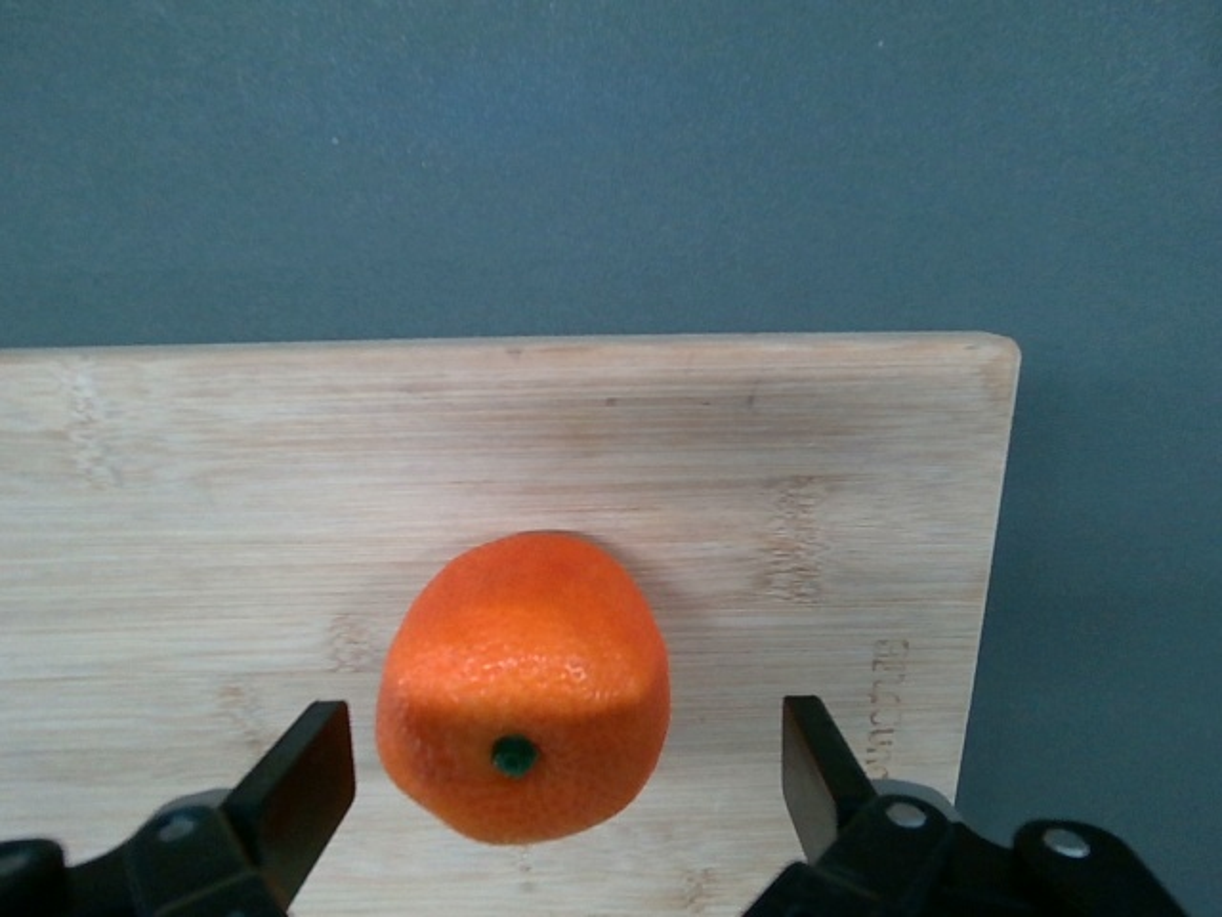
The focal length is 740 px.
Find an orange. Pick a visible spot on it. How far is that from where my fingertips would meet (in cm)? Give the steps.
Where the fingertips would meet: at (570, 746), depth ≈ 16.4 cm
Orange: at (524, 698), depth ≈ 15.1 cm
Ahead = object depth − fingertip depth = 15.1 − 16.4 = -1.3 cm
Right of the fingertips ≈ -0.9 cm
Down from the fingertips ≈ -1.5 cm
Total distance = √(ahead² + right² + down²) = √((-1.3)² + (-0.9)² + (-1.5)²) = 2.2 cm
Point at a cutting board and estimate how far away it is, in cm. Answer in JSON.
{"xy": [231, 516], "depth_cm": 19.4}
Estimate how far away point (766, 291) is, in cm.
19.1
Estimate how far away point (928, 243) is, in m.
0.189
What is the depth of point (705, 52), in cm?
17.5
